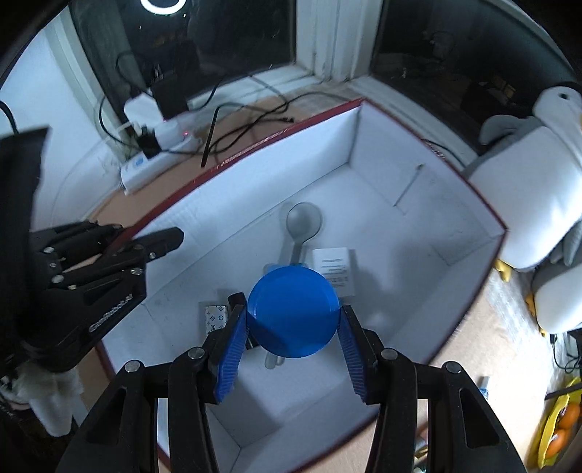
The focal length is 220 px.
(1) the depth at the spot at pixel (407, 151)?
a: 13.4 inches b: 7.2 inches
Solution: b
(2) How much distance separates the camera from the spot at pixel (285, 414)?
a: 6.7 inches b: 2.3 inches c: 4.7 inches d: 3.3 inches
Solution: a
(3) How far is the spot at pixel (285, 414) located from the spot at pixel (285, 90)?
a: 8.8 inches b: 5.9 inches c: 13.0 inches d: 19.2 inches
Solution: d
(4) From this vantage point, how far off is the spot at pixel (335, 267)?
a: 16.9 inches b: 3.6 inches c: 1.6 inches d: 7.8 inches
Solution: d
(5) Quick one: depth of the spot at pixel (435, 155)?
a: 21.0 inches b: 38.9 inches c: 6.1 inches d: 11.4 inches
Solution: c
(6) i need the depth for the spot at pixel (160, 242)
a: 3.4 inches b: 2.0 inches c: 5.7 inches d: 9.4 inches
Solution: c
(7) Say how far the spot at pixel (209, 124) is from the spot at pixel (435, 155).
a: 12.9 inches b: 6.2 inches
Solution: a
